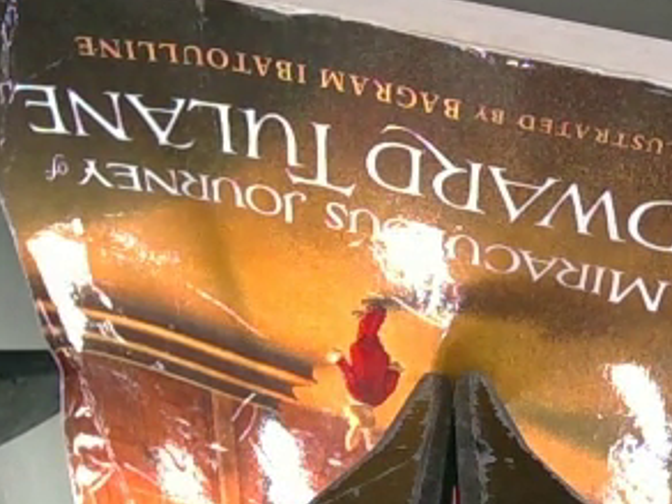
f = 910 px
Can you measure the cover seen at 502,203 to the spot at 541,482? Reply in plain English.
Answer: The distance is about 0.043 meters.
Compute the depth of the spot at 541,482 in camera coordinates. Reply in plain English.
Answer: Its depth is about 0.094 meters.
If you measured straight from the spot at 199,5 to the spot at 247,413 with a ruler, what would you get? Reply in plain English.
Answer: My estimate is 0.075 meters.
